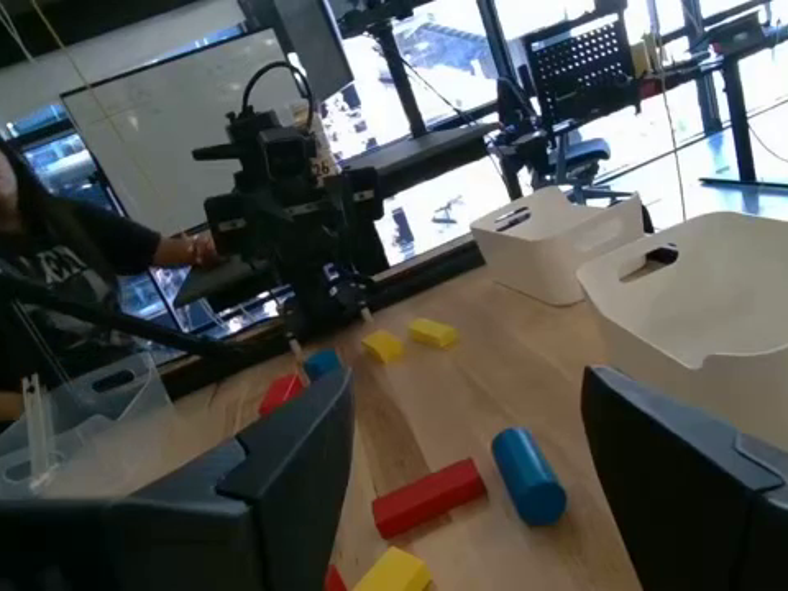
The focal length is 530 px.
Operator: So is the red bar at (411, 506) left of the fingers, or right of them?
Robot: Looks like left.
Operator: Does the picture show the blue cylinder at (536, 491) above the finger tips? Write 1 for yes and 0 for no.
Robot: 0.
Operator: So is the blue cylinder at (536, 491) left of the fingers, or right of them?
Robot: Looks like right.
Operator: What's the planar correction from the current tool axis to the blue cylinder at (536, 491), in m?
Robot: You'd move 0.054 m to the right and 0.160 m down.
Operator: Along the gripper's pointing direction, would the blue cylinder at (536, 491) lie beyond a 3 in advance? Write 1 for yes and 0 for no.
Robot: 1
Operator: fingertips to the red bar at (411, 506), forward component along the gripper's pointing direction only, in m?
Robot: 0.184 m in the pointing direction.
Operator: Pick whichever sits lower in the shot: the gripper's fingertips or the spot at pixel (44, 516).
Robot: In the shot, the spot at pixel (44, 516) appears lower than the gripper's fingertips.
